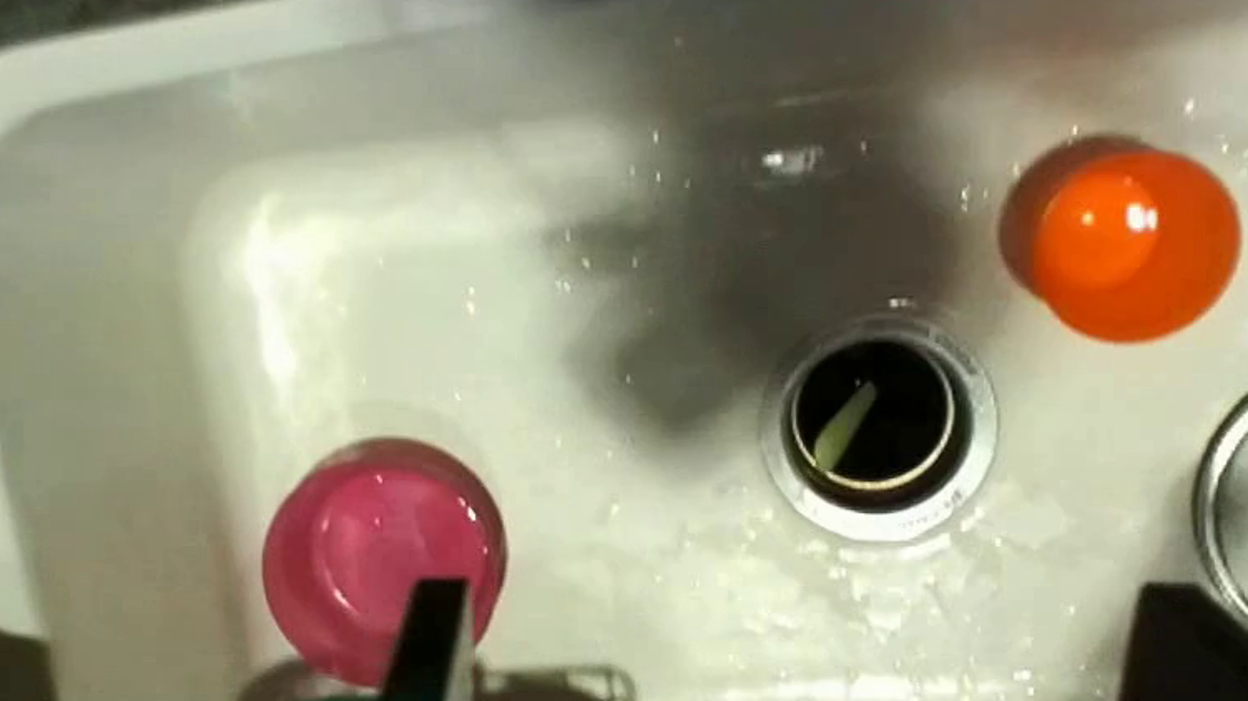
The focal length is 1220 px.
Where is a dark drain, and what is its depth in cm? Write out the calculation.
Pixel: (879, 522)
Edges: (837, 533), (930, 333)
Size in the image = sqrt((930 - 837)^2 + (533 - 333)^2) = 221 px
Actual size ≈ 10.8 cm
Depth = focal length * actual size / size in the image = 1220 * 10.8 / 221 = 59.6 cm
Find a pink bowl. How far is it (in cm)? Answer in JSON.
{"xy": [379, 552], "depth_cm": 64.6}
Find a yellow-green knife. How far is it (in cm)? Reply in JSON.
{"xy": [848, 422], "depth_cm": 60.6}
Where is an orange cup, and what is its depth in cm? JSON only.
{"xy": [1139, 246], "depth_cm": 47.8}
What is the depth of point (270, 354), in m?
0.630
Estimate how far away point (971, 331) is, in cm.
58.1
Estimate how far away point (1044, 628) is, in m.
0.604
